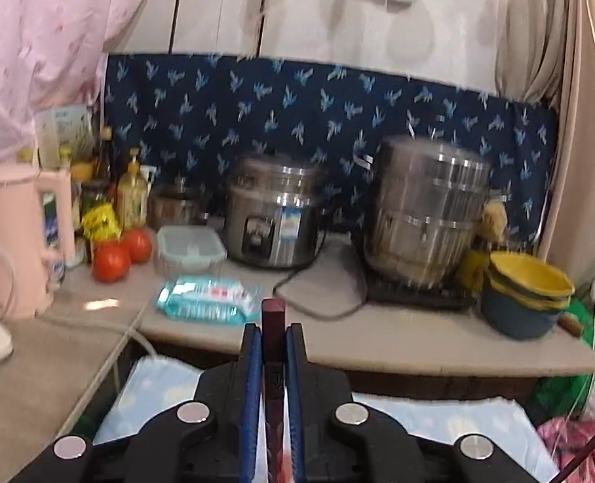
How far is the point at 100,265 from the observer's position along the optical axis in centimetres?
78.0

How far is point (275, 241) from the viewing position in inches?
37.26

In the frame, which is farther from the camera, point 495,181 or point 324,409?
point 495,181

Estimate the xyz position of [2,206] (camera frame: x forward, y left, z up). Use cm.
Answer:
(49.4, 44.9, 5.1)

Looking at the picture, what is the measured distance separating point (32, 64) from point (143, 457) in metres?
1.02

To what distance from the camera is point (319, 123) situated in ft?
3.73

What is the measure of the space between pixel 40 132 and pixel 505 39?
1.48m

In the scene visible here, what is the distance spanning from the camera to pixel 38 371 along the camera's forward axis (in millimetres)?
470

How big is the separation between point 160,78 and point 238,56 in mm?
251

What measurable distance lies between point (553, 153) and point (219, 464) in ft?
4.48

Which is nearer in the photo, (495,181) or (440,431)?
(440,431)

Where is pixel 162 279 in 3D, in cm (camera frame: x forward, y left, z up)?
(85.5, 29.8, -8.5)

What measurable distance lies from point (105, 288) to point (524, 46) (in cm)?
140.0

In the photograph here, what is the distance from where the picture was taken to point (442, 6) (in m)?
1.11

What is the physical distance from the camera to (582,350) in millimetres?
808

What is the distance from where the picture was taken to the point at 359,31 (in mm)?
1147

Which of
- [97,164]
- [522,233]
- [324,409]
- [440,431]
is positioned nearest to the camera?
[324,409]

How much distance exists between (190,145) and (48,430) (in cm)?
96.4

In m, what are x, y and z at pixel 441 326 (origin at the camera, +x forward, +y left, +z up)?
(0.860, -0.327, -0.193)

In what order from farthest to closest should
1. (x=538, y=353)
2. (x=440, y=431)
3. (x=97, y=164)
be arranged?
(x=97, y=164) → (x=538, y=353) → (x=440, y=431)

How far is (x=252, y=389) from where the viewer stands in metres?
0.09

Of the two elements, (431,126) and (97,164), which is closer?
(97,164)

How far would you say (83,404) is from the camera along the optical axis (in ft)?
1.47
